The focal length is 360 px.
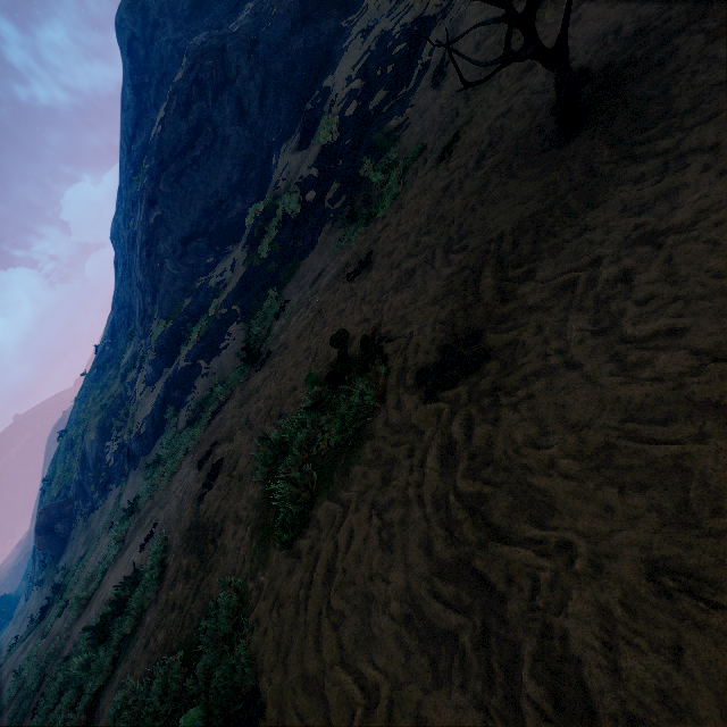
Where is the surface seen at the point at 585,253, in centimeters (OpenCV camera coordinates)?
(168, -83, 275)

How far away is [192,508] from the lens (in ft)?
24.9

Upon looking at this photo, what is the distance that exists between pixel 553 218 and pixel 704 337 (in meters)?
1.90

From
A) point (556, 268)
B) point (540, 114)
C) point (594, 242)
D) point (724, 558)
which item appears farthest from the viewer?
point (540, 114)

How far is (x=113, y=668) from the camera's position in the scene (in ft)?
19.6

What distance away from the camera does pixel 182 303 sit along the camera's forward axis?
64.5ft

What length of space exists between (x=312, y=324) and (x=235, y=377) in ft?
15.4

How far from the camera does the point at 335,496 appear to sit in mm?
3594

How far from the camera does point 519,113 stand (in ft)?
17.5

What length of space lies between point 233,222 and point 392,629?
2117cm

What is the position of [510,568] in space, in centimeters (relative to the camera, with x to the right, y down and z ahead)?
(77, 107, 190)

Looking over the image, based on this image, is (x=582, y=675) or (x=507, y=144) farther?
(x=507, y=144)

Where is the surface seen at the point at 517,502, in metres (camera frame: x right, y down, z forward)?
(0.89, 0.80, 2.10)

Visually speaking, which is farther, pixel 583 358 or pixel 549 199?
pixel 549 199

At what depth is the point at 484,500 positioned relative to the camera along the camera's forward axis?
227cm

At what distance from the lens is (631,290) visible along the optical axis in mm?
2264

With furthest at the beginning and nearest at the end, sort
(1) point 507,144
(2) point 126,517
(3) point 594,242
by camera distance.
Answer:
(2) point 126,517, (1) point 507,144, (3) point 594,242

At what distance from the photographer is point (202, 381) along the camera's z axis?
609 inches

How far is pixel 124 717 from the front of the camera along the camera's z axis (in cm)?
434

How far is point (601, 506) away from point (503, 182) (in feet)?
13.4

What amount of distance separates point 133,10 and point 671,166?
43.4 metres

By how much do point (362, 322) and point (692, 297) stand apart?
421cm

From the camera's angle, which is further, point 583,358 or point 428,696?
point 583,358
